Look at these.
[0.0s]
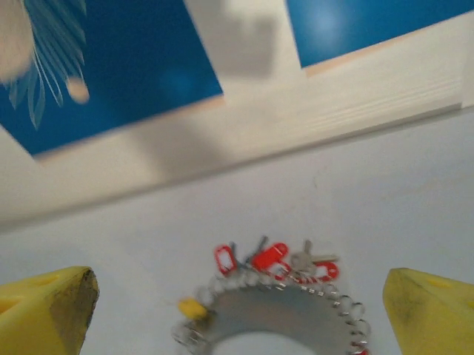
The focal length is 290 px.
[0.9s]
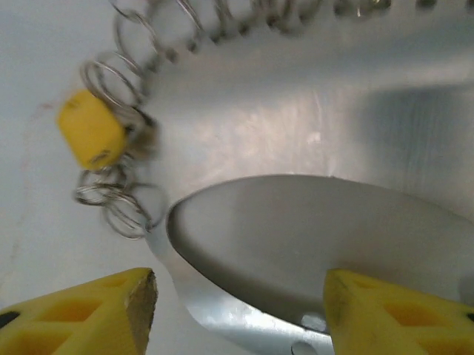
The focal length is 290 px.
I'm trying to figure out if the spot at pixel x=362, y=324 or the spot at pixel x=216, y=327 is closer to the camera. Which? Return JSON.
{"estimate": "spot at pixel x=362, y=324"}

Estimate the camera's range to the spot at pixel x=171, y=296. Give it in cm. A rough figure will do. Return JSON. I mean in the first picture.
{"estimate_cm": 37}

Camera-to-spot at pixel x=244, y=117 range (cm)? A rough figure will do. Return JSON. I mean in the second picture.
{"estimate_cm": 10}

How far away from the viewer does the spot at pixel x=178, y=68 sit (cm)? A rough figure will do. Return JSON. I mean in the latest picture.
{"estimate_cm": 11}

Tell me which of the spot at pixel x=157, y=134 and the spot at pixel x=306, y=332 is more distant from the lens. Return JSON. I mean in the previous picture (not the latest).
{"estimate": "spot at pixel x=157, y=134"}

